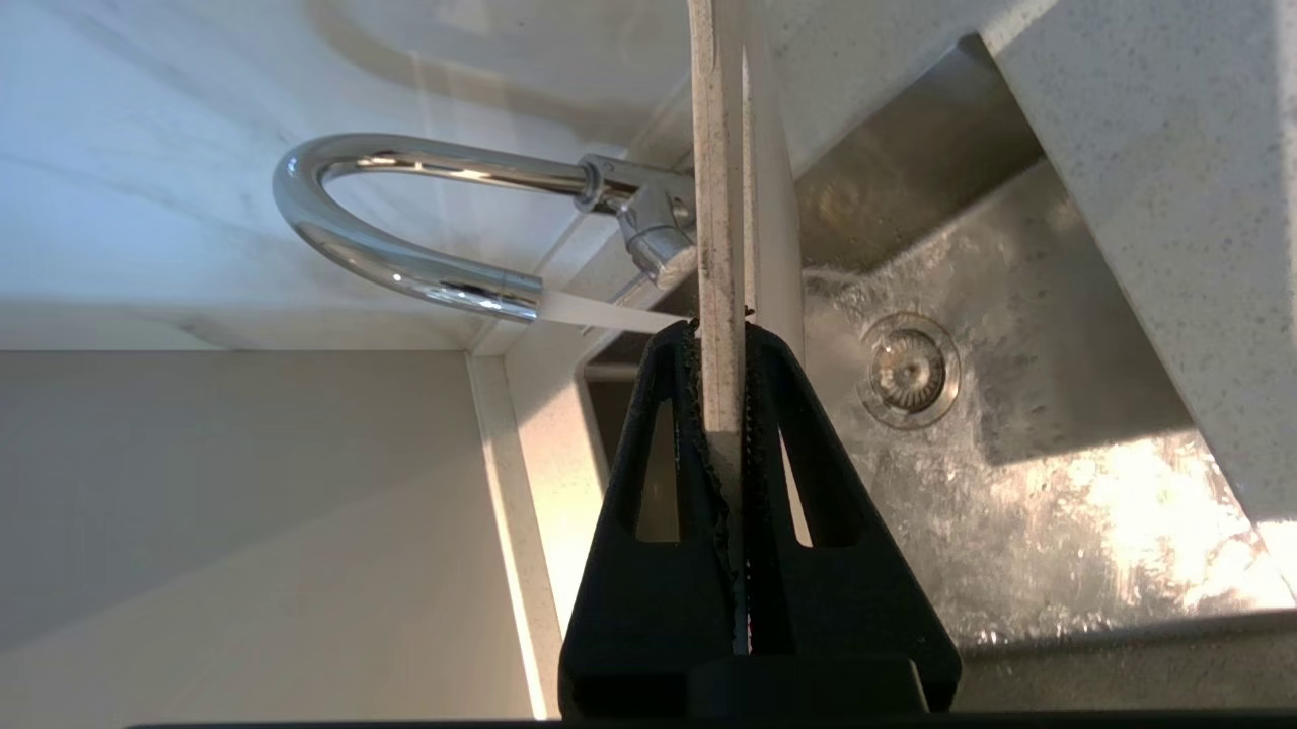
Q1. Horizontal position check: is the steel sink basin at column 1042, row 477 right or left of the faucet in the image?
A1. right

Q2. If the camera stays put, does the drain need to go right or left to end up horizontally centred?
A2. left

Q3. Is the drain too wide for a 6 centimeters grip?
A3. yep

